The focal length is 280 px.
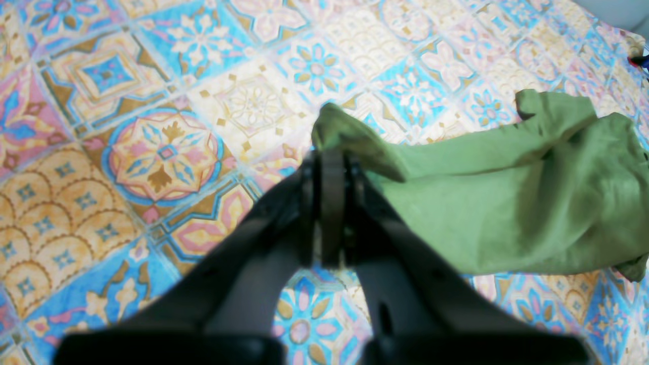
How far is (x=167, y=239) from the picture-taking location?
209 mm

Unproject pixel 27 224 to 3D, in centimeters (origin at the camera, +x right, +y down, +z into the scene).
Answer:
(-20.8, 2.7, 18.6)

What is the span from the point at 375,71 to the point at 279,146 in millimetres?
167

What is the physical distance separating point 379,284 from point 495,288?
0.860ft

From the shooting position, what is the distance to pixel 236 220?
0.751 feet

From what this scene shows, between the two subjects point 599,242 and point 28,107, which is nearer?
point 28,107

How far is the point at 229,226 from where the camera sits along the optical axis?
226 millimetres

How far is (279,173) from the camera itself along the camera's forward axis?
10.03 inches

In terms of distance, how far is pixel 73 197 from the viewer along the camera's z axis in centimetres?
20.0

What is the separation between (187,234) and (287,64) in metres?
0.203

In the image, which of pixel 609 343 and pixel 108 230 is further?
pixel 609 343

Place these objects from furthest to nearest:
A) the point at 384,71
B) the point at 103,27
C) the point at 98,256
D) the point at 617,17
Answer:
the point at 617,17 > the point at 384,71 > the point at 103,27 > the point at 98,256

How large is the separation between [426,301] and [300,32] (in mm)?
344

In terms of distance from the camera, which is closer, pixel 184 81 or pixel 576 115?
pixel 184 81

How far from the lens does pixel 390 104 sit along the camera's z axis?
0.330 meters

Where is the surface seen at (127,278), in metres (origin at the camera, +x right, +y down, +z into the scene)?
(-0.143, 0.066, 0.193)

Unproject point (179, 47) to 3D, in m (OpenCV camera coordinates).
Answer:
(-0.148, -0.136, 0.270)

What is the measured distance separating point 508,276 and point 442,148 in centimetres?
15.2

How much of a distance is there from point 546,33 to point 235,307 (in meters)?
0.691

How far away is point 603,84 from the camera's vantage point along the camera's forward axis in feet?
1.640

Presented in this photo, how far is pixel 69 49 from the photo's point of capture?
0.237 metres

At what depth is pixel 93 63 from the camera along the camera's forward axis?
238 mm

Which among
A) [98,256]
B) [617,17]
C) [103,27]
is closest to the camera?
[98,256]
